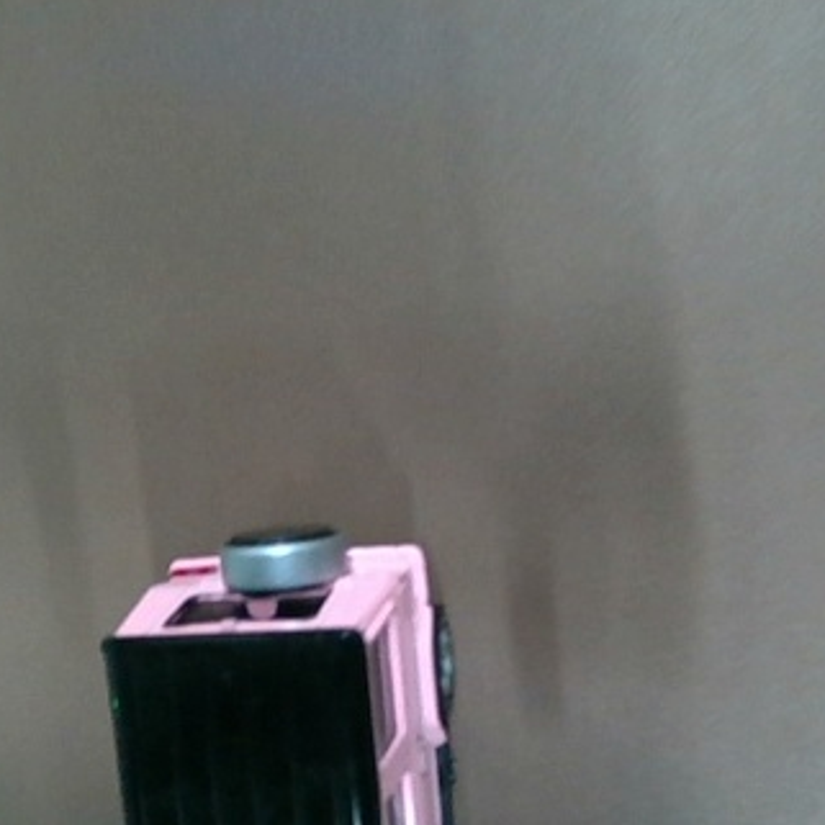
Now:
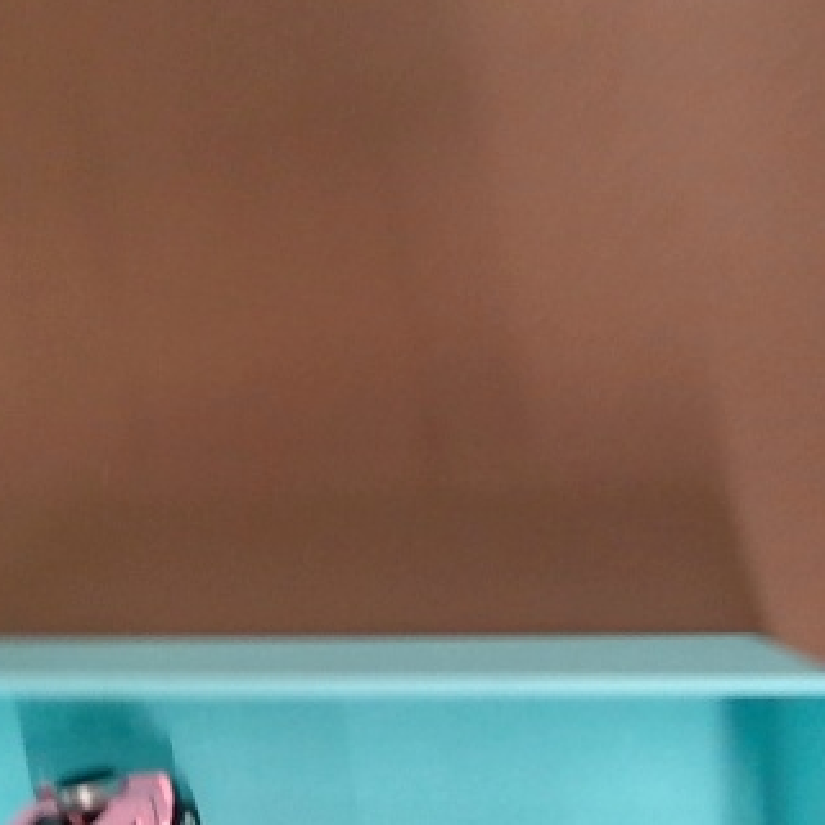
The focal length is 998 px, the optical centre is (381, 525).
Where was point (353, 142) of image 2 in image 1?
[253, 422]
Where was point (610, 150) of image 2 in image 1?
[680, 477]
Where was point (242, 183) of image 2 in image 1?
[77, 469]
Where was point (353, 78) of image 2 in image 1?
[255, 316]
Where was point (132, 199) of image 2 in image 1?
out of view
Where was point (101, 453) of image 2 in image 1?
out of view
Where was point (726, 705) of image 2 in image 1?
out of view
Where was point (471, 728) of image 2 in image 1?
out of view
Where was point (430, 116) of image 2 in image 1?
[380, 392]
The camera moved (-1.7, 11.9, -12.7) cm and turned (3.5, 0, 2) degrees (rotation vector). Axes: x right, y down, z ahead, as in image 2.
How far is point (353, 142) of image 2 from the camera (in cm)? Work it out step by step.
Match in image 1: (253, 422)
Lens distortion: small
With the camera's turn undone = (253, 422) rotated by (-3.5, 0, -2) degrees = (251, 488)
Parallax in y = 488 - 142 = 346 px
Pixels from centre = 488 - 525 = -37 px
Depth = (focal length * move down - pixels from centre * move ahead) / parallax = (998 * 11.9 - (-37) * (-12.7)) / 346 = (11876.2 - 469.9) / 346 = 11406.3 / 346 = 33.0 cm
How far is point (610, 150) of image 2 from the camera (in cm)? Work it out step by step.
Match in image 1: (680, 477)
Lens distortion: small
With the camera's turn undone = (680, 477) rotated by (-3.5, 0, -2) degrees = (679, 528)
Parallax in y = 528 - 150 = 378 px
Pixels from centre = 528 - 525 = 3 px
Depth = (focal length * move down - pixels from centre * move ahead) / parallax = (998 * 11.9 - 3 * (-12.7)) / 378 = (11876.2 - (-38.1)) / 378 = 11914.3 / 378 = 31.5 cm
